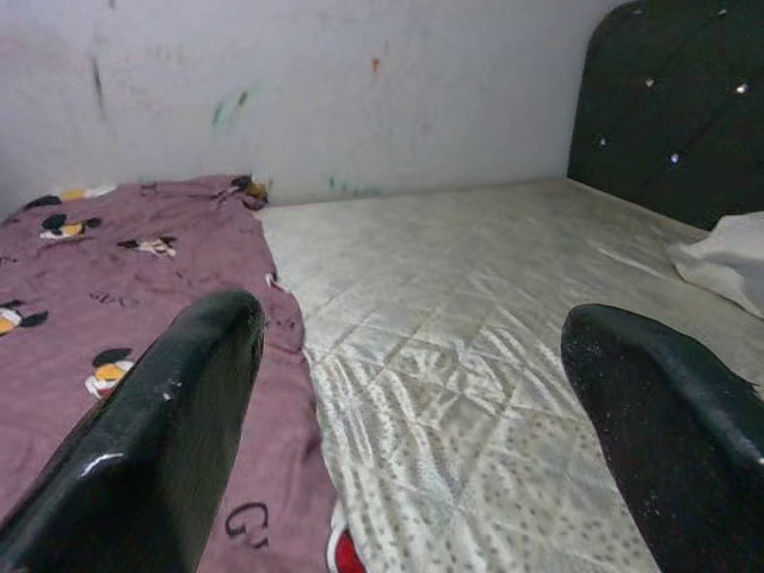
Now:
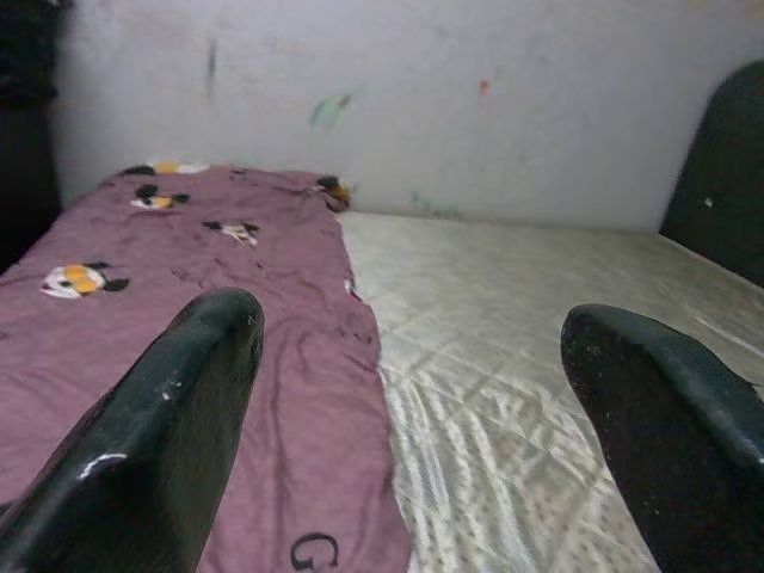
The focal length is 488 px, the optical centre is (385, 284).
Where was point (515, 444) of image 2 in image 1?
[432, 393]
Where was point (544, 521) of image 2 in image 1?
[458, 452]
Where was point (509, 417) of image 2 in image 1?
[426, 369]
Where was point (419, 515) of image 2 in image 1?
[346, 470]
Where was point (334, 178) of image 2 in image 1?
[247, 176]
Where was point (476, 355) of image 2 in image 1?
[396, 320]
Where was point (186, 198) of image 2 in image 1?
[98, 222]
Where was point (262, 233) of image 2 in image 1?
[180, 243]
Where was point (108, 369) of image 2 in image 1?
[35, 400]
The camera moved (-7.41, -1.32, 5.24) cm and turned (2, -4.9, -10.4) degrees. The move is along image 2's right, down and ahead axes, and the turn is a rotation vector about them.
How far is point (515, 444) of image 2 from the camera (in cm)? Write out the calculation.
Match in image 1: (432, 393)
Lens distortion: small
Without the rotation = (432, 393) rotated by (-2, 4.9, 10.4) degrees = (452, 423)
Shift in x = 452 − 515 = -63 px
Pixels from centre = 452 − 385 = 67 px
Depth = (focal length × move right − pixels from centre × move ahead) ÷ shift = (488 × (-7.41) − 67 × 5.24) ÷ (-63) = (-3616.08 − 351.08) ÷ (-63) = -3967.16 ÷ (-63) = 63.0 cm
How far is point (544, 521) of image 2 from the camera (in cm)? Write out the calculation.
Match in image 1: (458, 452)
Lens distortion: small
Without the rotation = (458, 452) rotated by (-2, 4.9, 10.4) degrees = (468, 488)
Shift in x = 468 − 544 = -76 px
Pixels from centre = 468 − 385 = 83 px
Depth = (focal length × move right − pixels from centre × move ahead) ÷ shift = (488 × (-7.41) − 83 × 5.24) ÷ (-76) = (-3616.08 − 434.92) ÷ (-76) = -4051 ÷ (-76) = 53.3 cm
